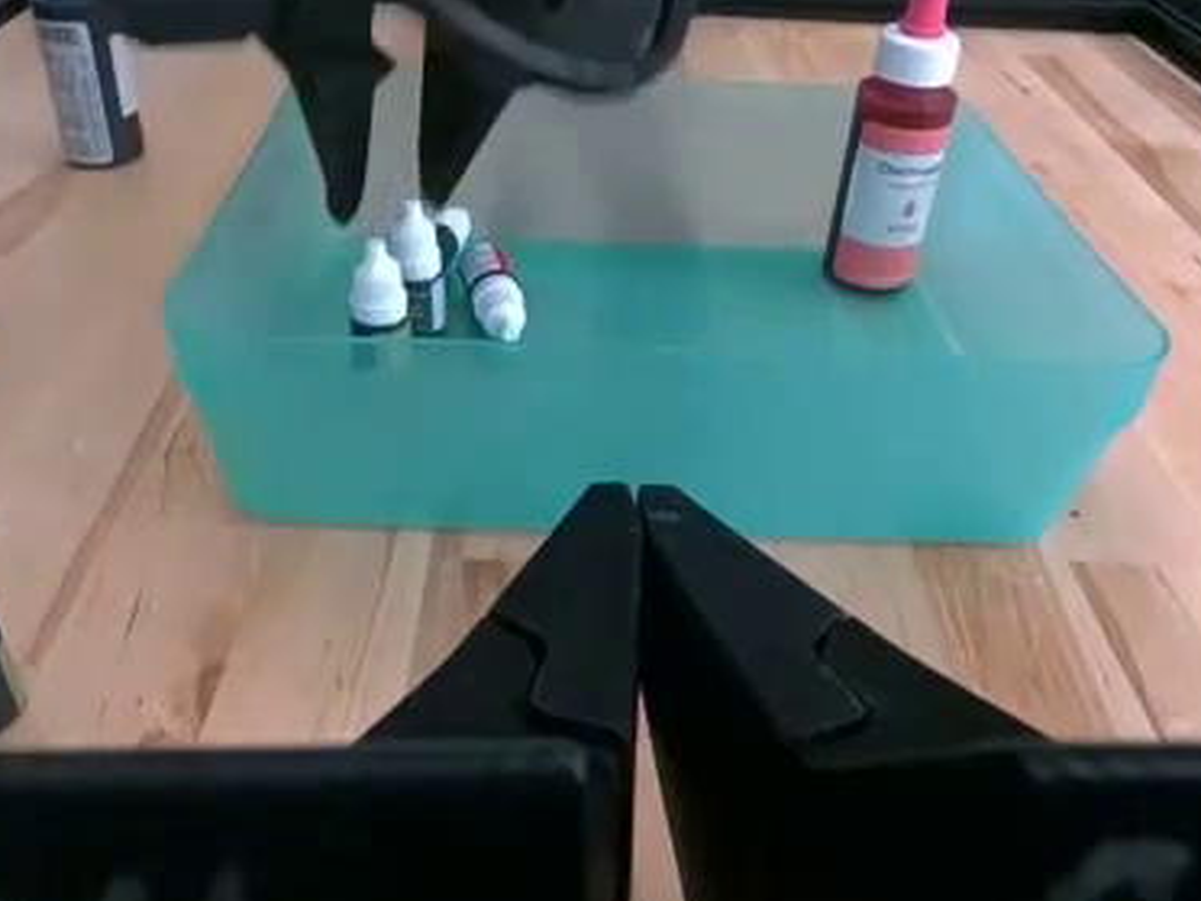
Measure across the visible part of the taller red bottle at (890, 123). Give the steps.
Real size ≈ 3.3 cm
Edge pixels: (855, 116), (950, 135)
Apparent size = sqrt((950 - 855)^2 + (135 - 116)^2) = 97 px
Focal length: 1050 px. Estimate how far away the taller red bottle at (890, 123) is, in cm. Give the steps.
Depth = focal length * real size / apparent size = 1050 * 3.3 / 97 = 35.7 cm
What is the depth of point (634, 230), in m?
0.425
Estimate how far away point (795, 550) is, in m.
0.288
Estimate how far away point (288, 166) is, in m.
0.357
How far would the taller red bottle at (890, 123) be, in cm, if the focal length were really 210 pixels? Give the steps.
Depth = focal length * real size / apparent size = 210 * 3.3 / 97 = 7.1 cm
